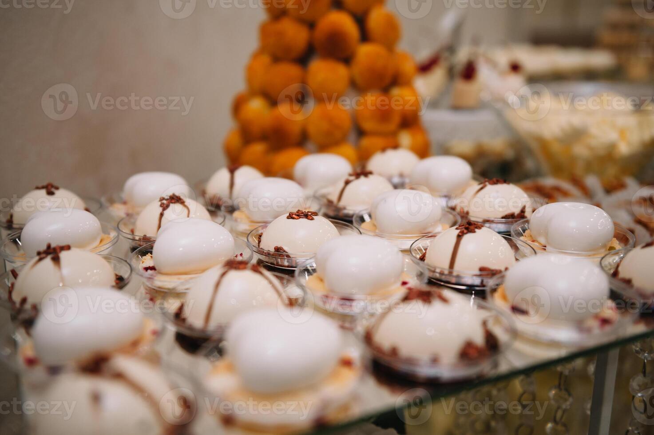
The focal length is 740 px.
> Work out how far the glass dessert bowl at <283, 373> is from the camera's viewpoint. A rough figure will do. Write numbers in words.
three hundred nine millimetres
> Work out how far the orange cake pop at <284, 38> is from the camera's viewpoint. A rough figure will do. Write numbers in words.
six hundred forty-six millimetres
> Width across the glass dessert bowl at <283, 373>, please. A rough figure will do. Write numbers in words.
seventy millimetres
> For the orange cake pop at <284, 38>, is its width over 60 millimetres? Write 1 for yes and 0 for no.
0
